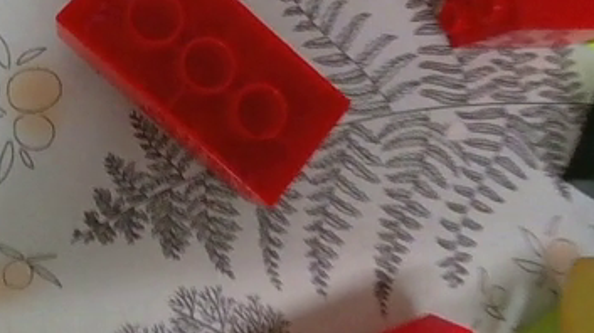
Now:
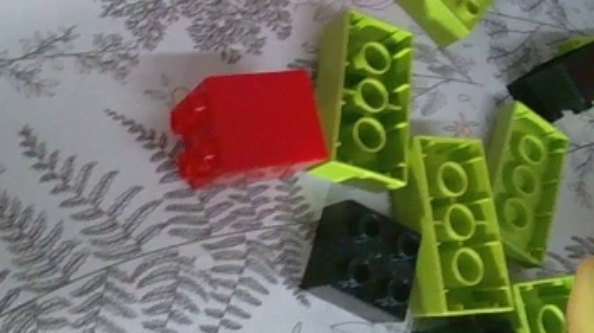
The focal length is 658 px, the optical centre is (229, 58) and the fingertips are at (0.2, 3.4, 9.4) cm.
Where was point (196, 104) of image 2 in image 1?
out of view
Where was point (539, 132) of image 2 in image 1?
out of view
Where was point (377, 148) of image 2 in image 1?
out of view
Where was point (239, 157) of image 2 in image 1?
[538, 11]
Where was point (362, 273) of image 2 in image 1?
out of view
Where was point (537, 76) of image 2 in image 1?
out of view
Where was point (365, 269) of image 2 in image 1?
out of view
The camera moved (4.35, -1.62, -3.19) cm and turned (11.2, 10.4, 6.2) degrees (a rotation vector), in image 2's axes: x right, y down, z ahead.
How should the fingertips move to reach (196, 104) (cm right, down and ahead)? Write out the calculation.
Match in image 1: out of view, so can't triangulate
Depth by eye ~ 21.2 cm
Right of the camera = (x - centre x) * depth / focal length = (196 - 229) * 21.2 / 658 = -1.1 cm
Down from the camera = (y - centre y) * depth / focal length = (104 - 58) * 21.2 / 658 = 1.5 cm
From the fingertips = (right, down, depth) - fingertips = (-1.1, 1.5, 21.2) - (0.2, 3.4, 9.4) = (-1.3, -1.9, 11.8) cm
Would the fingertips close on that exact spot? no
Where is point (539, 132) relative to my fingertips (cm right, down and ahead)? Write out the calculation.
Match in image 1: out of view, so can't triangulate
Depth by eye ~ 29.1 cm
Right of the camera = (x - centre x) * depth / focal length = (539 - 229) * 29.1 / 658 = 13.7 cm
Down from the camera = (y - centre y) * depth / focal length = (132 - 58) * 29.1 / 658 = 3.3 cm
From the fingertips = (right, down, depth) - fingertips = (13.7, 3.3, 29.1) - (0.2, 3.4, 9.4) = (13.5, -0.1, 19.7) cm
Would the fingertips close on that exact spot? no
